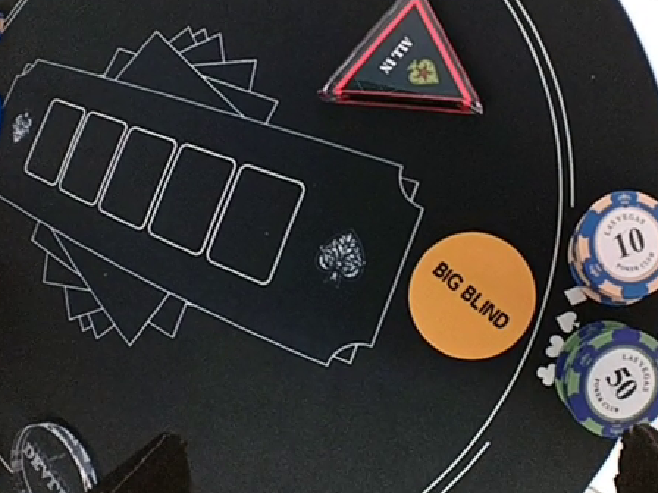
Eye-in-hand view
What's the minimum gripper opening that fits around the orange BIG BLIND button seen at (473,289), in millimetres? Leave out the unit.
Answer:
49
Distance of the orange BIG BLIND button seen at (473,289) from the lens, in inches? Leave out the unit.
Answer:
8
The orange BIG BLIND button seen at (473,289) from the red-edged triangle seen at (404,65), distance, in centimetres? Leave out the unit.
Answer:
10
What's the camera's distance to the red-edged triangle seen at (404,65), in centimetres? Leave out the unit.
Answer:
21
